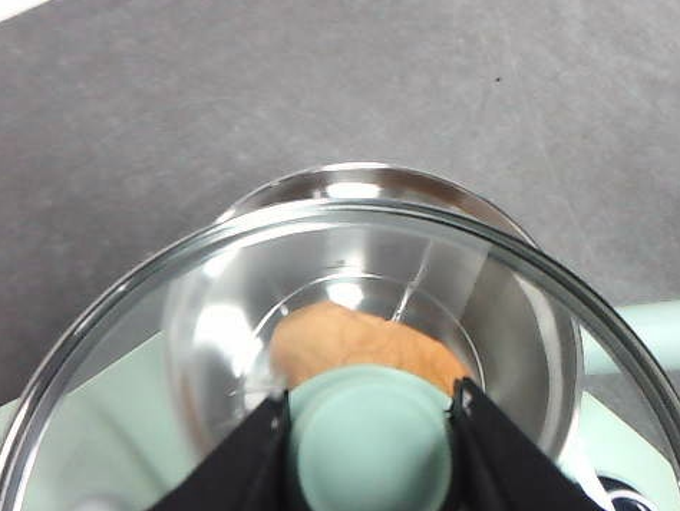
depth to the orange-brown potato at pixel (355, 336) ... 7.5 in
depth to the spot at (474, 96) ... 20.0 in
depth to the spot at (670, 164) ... 19.1 in
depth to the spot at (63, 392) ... 6.0 in
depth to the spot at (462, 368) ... 7.9 in
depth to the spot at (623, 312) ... 11.2 in
